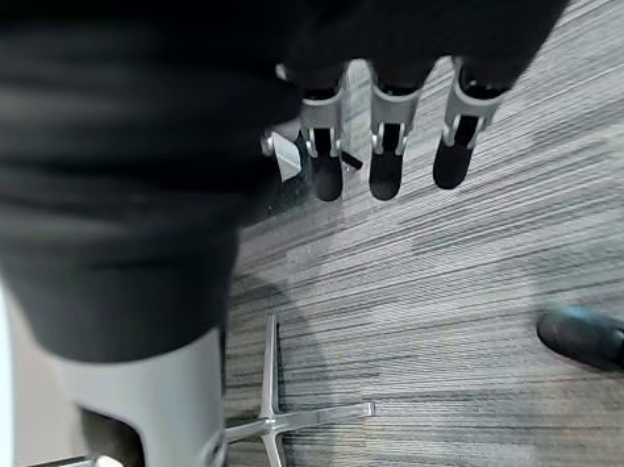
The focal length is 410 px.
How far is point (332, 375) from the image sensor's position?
765mm

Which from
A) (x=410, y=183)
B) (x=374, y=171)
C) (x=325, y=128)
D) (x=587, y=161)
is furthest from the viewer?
(x=410, y=183)

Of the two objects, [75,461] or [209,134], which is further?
[75,461]

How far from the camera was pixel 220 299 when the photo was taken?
0.218 feet

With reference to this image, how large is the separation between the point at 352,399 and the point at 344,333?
0.120 m

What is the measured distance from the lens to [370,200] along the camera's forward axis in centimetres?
79.1

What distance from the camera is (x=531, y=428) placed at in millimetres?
549

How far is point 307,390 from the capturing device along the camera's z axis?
796 millimetres

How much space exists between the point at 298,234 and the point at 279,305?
159mm

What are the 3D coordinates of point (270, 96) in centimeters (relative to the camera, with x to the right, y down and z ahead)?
(-0.6, -1.9, 6.0)

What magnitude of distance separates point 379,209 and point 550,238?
11.16 inches

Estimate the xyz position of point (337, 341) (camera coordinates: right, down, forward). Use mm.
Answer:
(51, 206, 774)

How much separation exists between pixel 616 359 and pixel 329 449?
485mm

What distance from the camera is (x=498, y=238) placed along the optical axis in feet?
2.073

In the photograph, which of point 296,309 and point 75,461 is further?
point 296,309

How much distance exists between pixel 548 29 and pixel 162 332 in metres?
0.078

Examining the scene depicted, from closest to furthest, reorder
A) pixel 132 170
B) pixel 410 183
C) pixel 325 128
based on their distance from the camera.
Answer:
pixel 132 170
pixel 325 128
pixel 410 183

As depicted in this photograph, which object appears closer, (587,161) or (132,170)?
(132,170)

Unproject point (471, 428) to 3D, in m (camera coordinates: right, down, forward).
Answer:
(0.240, 0.290, 0.595)

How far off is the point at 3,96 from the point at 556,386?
2.143 feet

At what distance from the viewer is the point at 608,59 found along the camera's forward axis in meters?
0.603

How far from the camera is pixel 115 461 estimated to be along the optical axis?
6.5 centimetres

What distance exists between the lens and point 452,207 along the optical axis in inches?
27.10
